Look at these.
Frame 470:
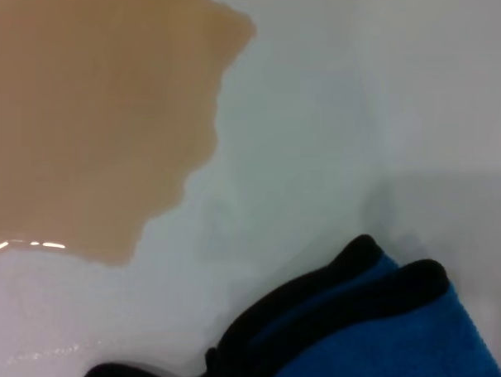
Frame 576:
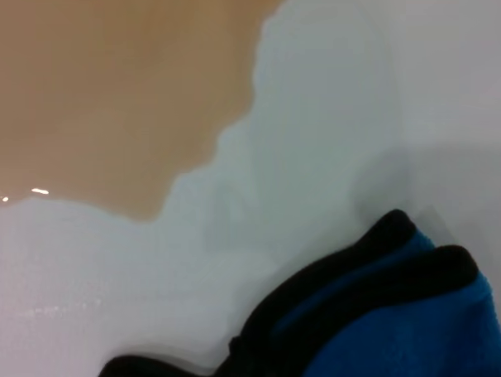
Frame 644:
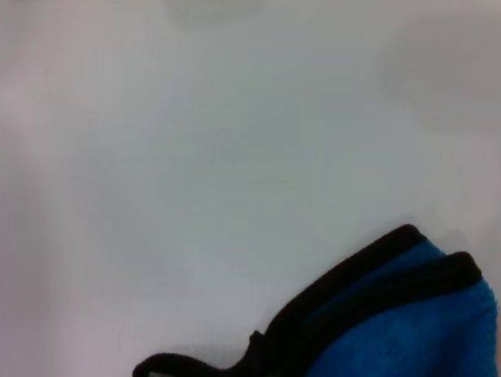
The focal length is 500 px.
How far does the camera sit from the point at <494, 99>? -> 22.2 cm.
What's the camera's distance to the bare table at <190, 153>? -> 23.5 cm.
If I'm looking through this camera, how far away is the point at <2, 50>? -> 26.7 cm.
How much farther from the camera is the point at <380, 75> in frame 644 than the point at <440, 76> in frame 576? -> 3.3 cm.
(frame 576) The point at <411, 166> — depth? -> 20.7 cm.
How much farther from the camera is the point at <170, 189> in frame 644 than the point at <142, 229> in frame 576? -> 3.3 cm.
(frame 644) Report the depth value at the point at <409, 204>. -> 21.4 cm.
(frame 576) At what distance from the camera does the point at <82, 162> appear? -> 19.5 cm.
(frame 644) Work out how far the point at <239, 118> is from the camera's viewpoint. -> 23.7 cm.
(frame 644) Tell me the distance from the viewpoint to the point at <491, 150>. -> 21.6 cm.
